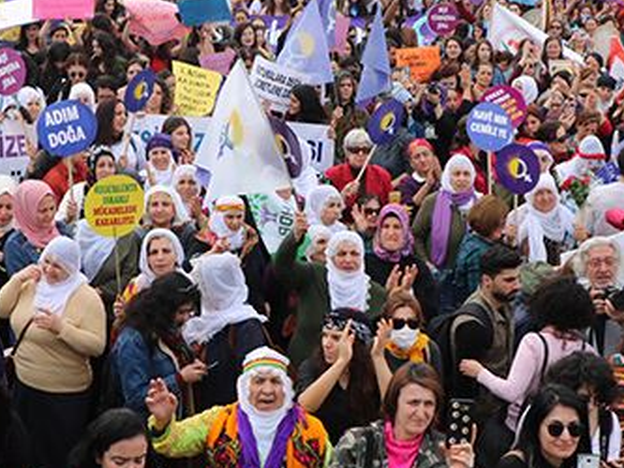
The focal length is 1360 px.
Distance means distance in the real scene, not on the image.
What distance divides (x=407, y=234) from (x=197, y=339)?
157 centimetres

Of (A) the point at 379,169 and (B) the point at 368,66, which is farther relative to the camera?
(B) the point at 368,66

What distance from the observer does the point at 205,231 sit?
24.6 ft

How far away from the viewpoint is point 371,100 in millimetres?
11292

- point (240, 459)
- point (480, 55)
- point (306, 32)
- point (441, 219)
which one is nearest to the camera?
point (240, 459)

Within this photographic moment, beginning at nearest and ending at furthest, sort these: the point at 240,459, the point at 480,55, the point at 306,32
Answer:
the point at 240,459, the point at 306,32, the point at 480,55

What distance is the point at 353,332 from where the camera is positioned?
17.5ft

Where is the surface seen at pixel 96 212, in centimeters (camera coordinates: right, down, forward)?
(-106, -11, 667)

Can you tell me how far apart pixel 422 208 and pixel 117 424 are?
3.94 m

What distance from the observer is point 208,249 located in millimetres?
7183

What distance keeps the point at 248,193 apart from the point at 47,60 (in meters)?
4.92

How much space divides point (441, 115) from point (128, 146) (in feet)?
9.93

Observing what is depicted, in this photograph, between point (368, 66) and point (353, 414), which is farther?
point (368, 66)

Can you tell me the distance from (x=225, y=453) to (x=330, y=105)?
22.0ft

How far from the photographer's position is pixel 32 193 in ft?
22.4

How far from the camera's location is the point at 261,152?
25.2ft

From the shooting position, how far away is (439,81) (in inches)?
475

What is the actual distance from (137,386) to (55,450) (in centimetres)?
79

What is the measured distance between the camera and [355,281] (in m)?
6.29

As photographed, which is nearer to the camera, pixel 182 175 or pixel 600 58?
pixel 182 175

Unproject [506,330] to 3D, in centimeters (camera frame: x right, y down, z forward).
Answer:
(85, 42, 597)

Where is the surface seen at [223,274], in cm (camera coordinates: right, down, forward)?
(-38, 17, 579)

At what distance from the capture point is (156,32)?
13.5m
